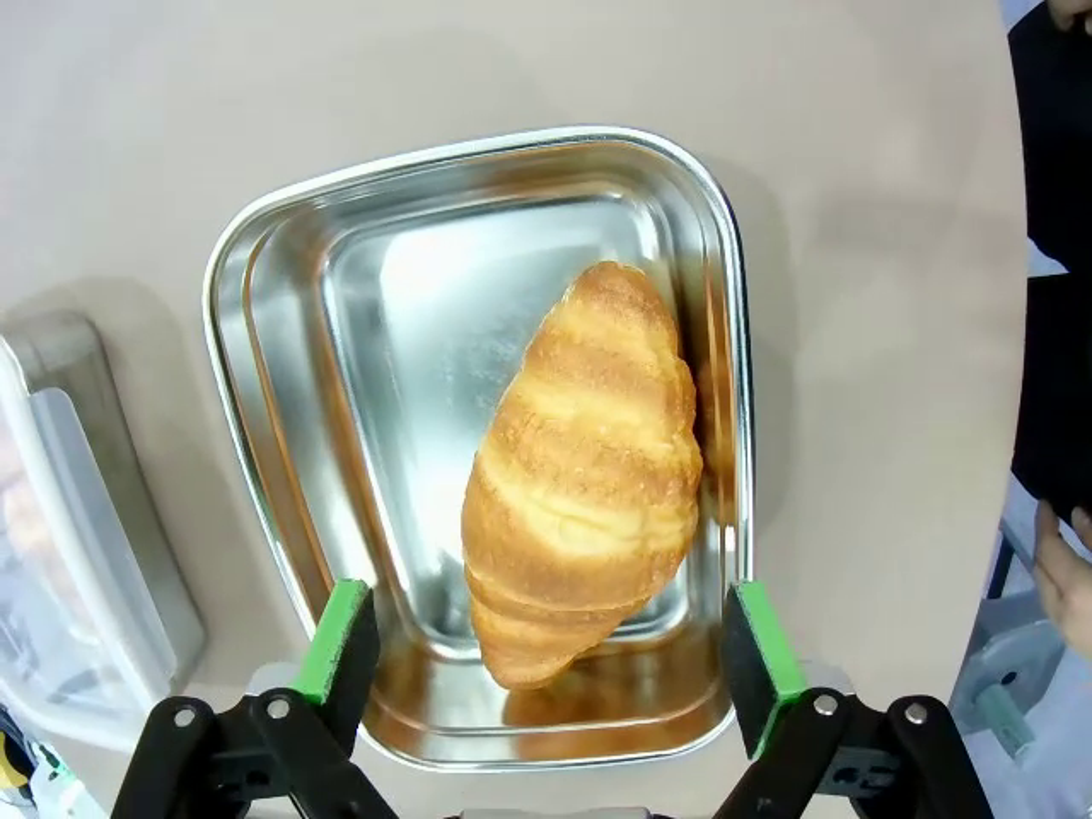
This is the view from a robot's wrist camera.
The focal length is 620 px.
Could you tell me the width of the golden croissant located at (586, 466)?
Roughly 63 mm.
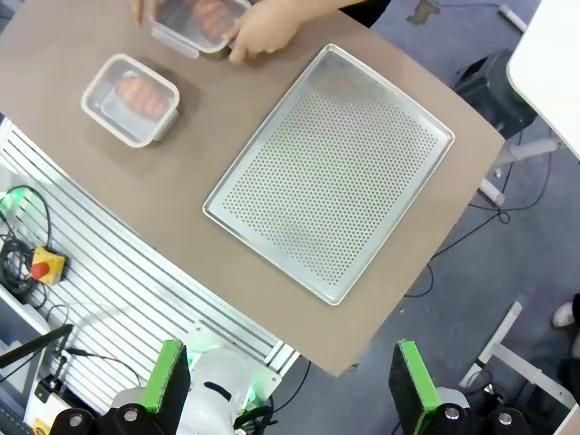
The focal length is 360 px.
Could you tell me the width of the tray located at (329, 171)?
Roughly 307 mm.
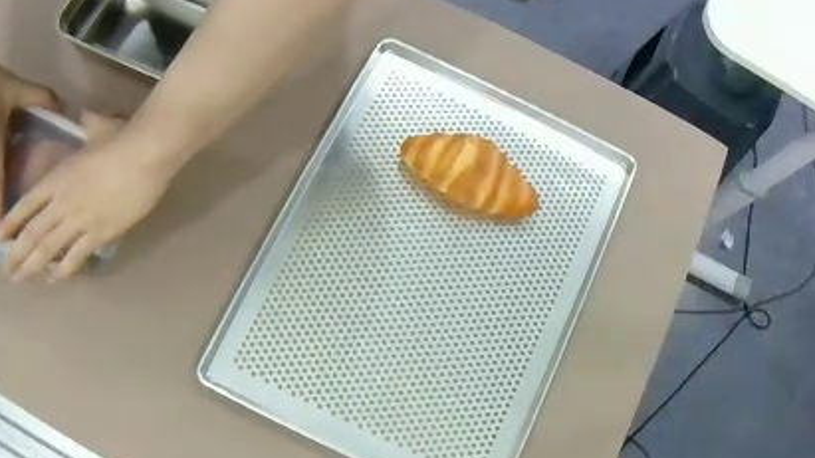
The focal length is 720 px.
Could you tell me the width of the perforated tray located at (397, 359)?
Roughly 308 mm.
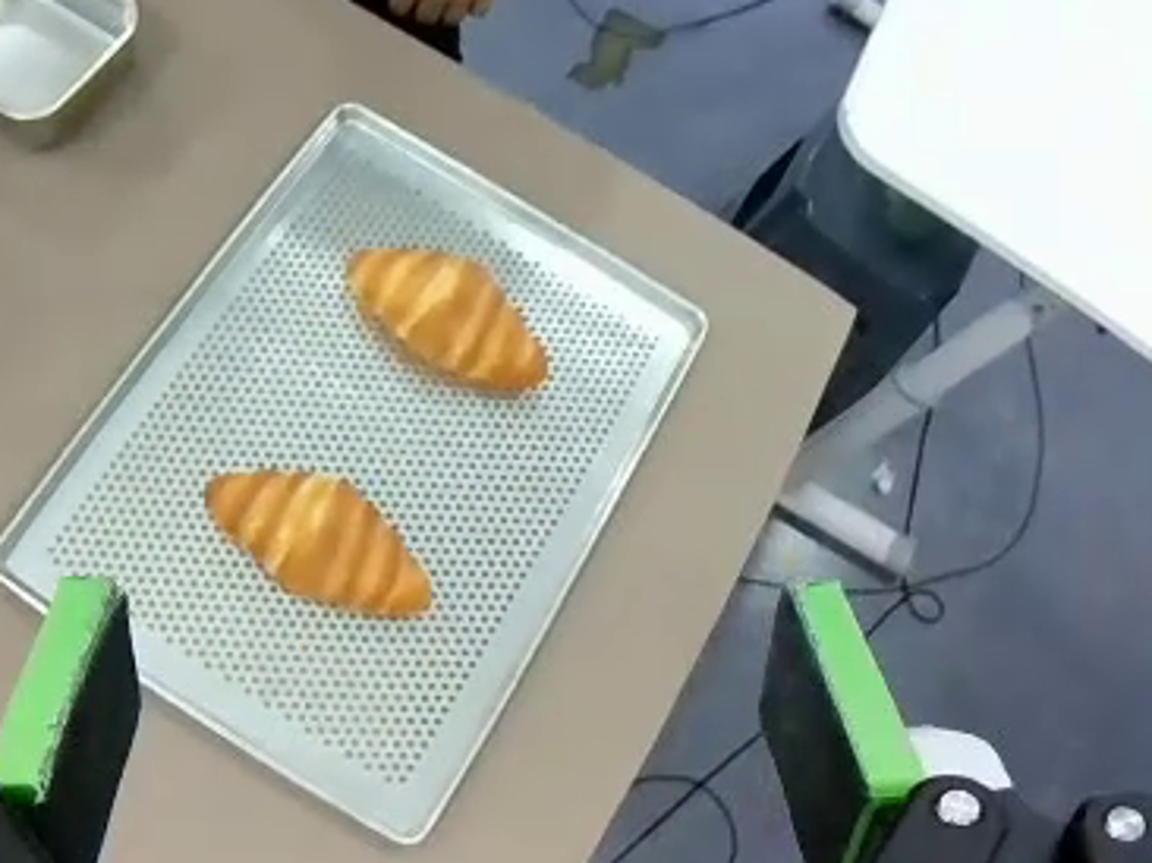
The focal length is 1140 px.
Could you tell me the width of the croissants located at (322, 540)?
Roughly 70 mm.
